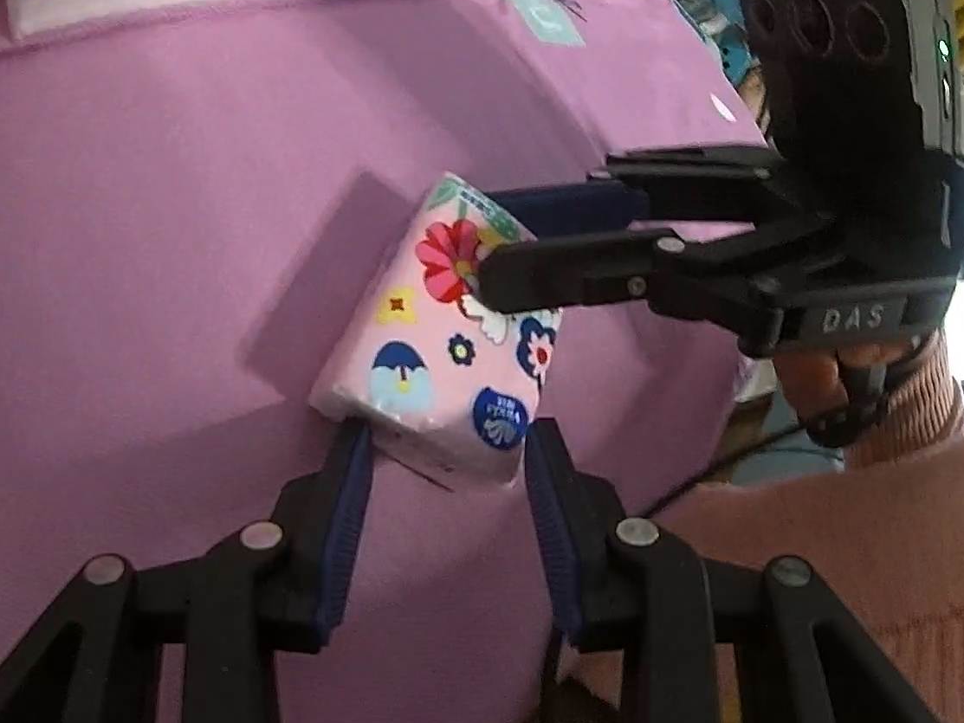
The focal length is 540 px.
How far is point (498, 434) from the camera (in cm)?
12.2
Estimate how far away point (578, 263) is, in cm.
12.3
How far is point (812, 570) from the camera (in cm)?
6.0
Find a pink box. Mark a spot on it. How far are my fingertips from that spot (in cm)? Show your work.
Where the fingertips would meet: at (446, 442), depth ≈ 13.1 cm
Pink box: at (448, 379), depth ≈ 12.1 cm
Forward = object depth - fingertip depth = 12.1 - 13.1 = -1.0 cm
Right of the fingertips ≈ 0.0 cm
Down from the fingertips ≈ -1.7 cm
Total distance = √(forward² + right² + down²) = √((-1.0)² + 0.0² + (-1.7)²) = 2.0 cm
